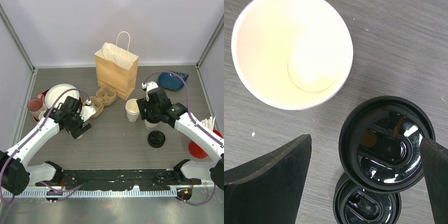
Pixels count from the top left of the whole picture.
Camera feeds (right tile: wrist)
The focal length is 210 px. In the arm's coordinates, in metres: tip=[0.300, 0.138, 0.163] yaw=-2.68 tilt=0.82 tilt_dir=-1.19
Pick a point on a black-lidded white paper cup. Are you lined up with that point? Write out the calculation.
Black-lidded white paper cup: pixel (385, 144)
Where the gripper would land if lowered vertically: (362, 136)
Gap right in the image: about 0.020 m
Gap up in the image: about -0.007 m
Image right, in the arm's axes = (cos(yaw), sin(yaw)) = (cos(-2.68), sin(-2.68)) = (-0.895, -0.445)
Image up, in the arm's axes = (-sin(yaw), cos(yaw)) = (0.445, -0.895)
Move = gap right * image right + gap up * image up = 0.020 * (-0.895, -0.445) + (-0.007) * (0.445, -0.895) = (-0.021, -0.003) m
Target = tip + move = (0.300, 0.138) + (-0.021, -0.003) = (0.279, 0.135) m
Length of the move = sqrt((-0.021)^2 + (-0.003)^2) = 0.021 m
Lined up (within 0.02 m)? 0.021 >= 0.02, so no
